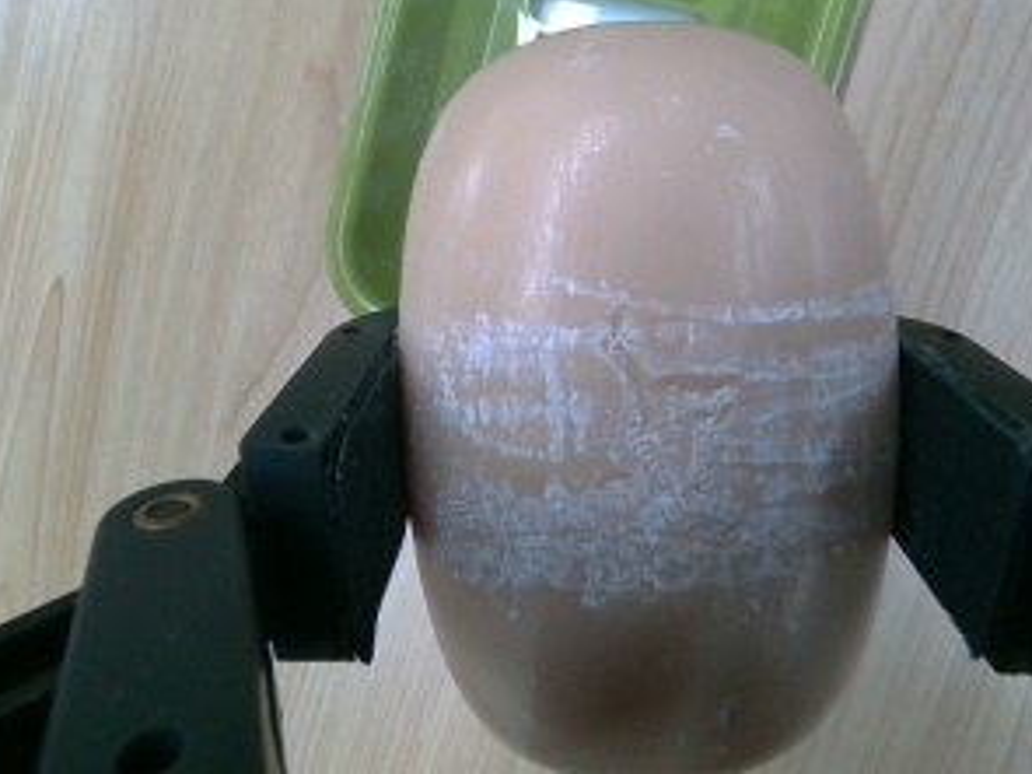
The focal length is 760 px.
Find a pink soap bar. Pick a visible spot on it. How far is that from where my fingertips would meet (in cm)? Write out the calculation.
Where the fingertips would meet: at (631, 367), depth ≈ 11.2 cm
Pink soap bar: at (645, 394), depth ≈ 6.8 cm
Forward = object depth - fingertip depth = 6.8 - 11.2 = -4.4 cm
Right of the fingertips ≈ -0.3 cm
Down from the fingertips ≈ 0.2 cm
Straight-line distance = √(forward² + right² + down²) = √((-4.4)² + (-0.3)² + 0.2²) = 4.4 cm
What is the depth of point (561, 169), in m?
0.07
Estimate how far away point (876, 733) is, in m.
0.19
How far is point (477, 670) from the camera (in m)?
0.08
